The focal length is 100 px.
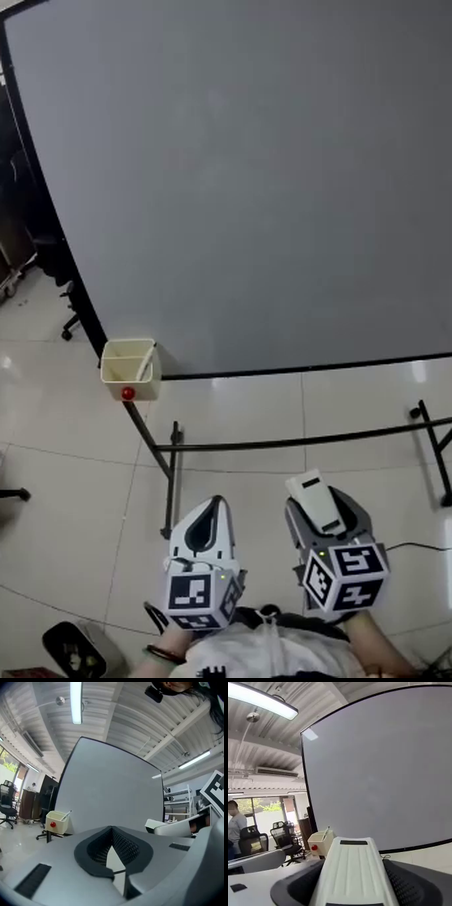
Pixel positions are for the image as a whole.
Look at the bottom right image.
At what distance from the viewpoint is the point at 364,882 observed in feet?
0.188

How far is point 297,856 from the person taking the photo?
2150mm

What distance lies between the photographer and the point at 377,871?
0.066 metres

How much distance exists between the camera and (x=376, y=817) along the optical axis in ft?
1.397

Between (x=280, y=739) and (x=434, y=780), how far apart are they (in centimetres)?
270.0

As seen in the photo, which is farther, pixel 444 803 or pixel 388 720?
pixel 388 720

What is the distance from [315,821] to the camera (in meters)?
0.585

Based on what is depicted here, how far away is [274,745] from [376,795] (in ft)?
8.239

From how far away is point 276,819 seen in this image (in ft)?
13.225

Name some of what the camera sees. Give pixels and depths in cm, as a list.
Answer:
- white eraser (350, 891): 5.2 cm
- board (407, 768): 37.0 cm

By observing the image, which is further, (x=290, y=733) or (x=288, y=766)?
(x=288, y=766)

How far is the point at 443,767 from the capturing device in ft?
0.961

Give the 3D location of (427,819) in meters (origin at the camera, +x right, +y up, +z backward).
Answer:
(0.365, -0.099, -0.321)

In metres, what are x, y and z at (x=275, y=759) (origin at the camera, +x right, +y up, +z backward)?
(-1.745, 0.963, -2.518)

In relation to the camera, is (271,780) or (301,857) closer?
(301,857)

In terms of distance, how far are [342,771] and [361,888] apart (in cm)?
49.7

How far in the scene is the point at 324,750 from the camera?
578mm

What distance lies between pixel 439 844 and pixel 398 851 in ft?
0.643
